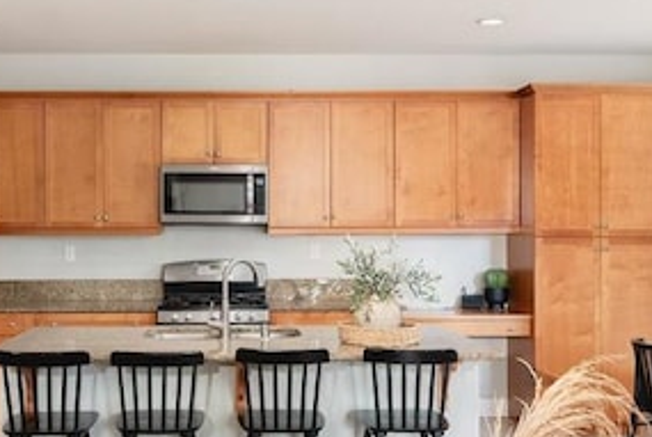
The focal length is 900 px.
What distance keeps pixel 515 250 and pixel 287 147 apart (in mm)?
1766

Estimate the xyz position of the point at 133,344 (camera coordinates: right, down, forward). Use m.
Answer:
(-0.83, 0.54, 3.84)

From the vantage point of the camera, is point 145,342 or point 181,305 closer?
point 145,342

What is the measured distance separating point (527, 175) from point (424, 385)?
2.60 m

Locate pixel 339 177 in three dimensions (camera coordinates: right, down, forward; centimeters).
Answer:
(9, -28, 622)

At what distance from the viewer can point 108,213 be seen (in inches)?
239

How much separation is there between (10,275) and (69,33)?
186 centimetres

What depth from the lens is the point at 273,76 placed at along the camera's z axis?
643 cm

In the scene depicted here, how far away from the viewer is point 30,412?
12.0ft

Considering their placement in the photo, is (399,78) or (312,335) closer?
(312,335)

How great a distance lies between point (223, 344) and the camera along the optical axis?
12.7 ft

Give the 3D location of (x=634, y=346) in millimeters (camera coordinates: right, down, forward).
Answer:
(1643, 686, 4968)

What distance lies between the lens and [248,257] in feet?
21.2

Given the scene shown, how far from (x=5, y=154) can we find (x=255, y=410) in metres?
3.13

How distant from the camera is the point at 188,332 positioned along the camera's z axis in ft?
13.9

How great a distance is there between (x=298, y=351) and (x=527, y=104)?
11.0ft

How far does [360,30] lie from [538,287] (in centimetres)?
204

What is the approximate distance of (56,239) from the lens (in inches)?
250

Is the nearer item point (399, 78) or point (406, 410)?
point (406, 410)

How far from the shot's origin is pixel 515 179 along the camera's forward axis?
6335 mm

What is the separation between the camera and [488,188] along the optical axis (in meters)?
6.31
